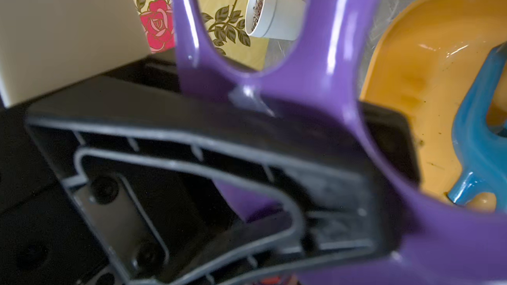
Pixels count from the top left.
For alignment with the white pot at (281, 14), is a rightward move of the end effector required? yes
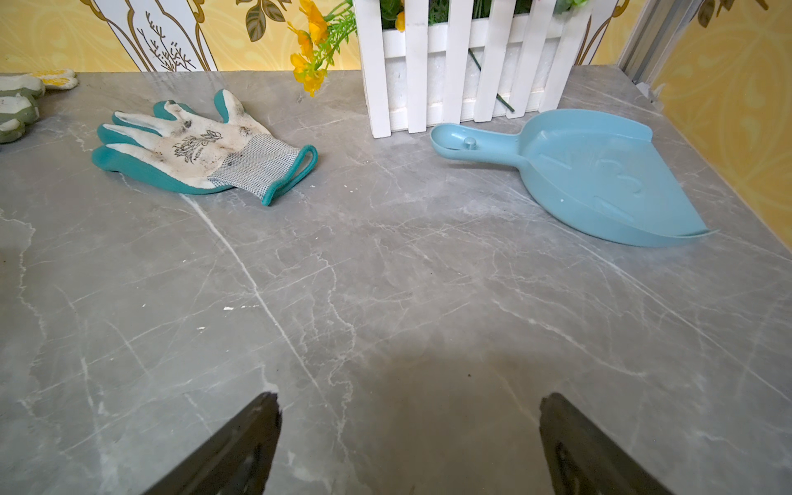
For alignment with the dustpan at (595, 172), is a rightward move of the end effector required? yes
